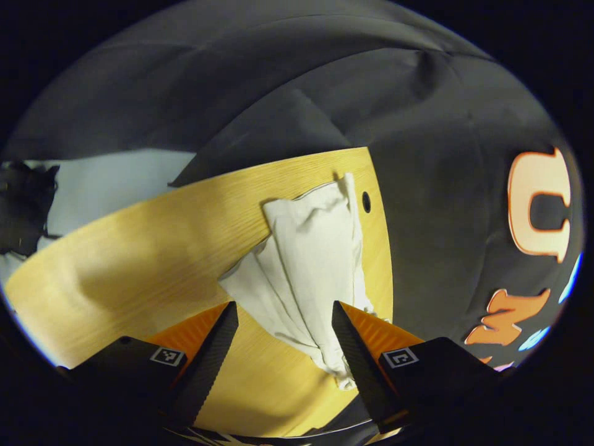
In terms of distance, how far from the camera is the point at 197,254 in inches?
5.79

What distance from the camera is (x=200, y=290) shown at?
144 mm

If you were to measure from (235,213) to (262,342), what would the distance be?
0.164 m

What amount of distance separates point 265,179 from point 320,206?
0.094 meters

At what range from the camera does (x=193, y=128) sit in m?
0.438

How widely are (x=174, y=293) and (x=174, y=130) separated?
522mm

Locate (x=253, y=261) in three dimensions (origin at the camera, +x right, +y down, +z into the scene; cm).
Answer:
(-4.1, 4.2, 18.2)

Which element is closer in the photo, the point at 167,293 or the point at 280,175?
the point at 167,293

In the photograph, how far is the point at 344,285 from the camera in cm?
27.9

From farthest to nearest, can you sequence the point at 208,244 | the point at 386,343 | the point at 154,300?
1. the point at 208,244
2. the point at 154,300
3. the point at 386,343

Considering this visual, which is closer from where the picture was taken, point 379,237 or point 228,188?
point 228,188

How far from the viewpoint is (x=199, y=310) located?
139 millimetres

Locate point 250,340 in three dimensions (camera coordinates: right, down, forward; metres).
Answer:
(-0.047, 0.141, 0.171)

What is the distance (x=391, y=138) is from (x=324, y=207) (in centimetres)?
29.1

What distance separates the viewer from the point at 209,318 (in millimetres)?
104

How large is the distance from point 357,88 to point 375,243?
17.34 inches

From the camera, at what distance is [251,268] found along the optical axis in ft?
0.586

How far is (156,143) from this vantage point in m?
0.437

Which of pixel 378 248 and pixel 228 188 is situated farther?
pixel 378 248

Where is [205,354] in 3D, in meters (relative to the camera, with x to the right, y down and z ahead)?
(-0.043, 0.072, 0.068)

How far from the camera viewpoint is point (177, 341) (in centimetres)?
7.2

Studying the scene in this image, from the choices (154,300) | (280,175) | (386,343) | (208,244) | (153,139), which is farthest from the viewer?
(153,139)

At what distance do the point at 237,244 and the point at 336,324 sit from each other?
0.118 meters
